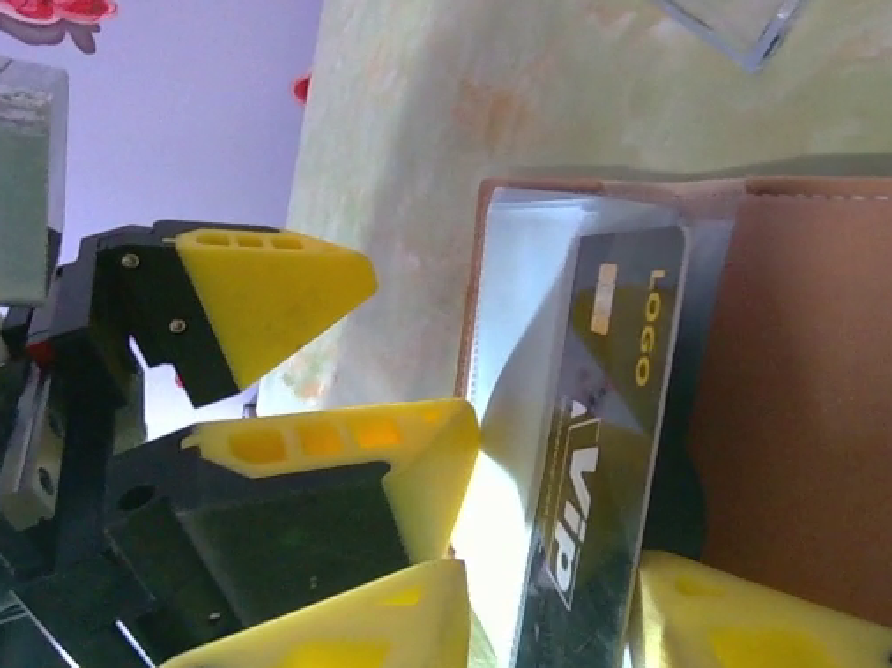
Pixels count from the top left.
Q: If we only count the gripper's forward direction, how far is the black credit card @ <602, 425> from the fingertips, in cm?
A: 1.3cm more.
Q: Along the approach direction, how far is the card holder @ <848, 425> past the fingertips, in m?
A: Around 0.006m to go.
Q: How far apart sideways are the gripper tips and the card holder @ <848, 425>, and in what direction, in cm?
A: 3.9cm to the right, more or less.
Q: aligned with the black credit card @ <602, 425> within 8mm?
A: no
